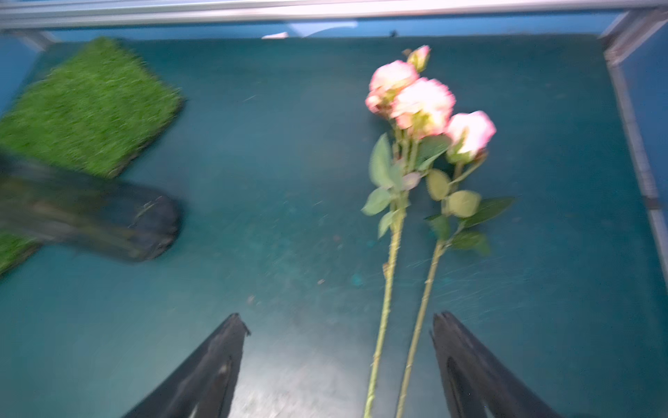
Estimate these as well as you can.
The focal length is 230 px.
To center the peach-pink branch at (416, 98) on the gripper's axis, what sideways and vertical motion is required in metres? That's 0.101 m to the right and 0.065 m up.
To center the pale pink rose at (469, 130) on the gripper's axis, what sideways and vertical motion is required in metres? That's 0.166 m to the right and 0.031 m up.
In the direction the gripper is pointing, how far off is the pale pink rose at (469, 130) in metres? Close to 0.233 m.
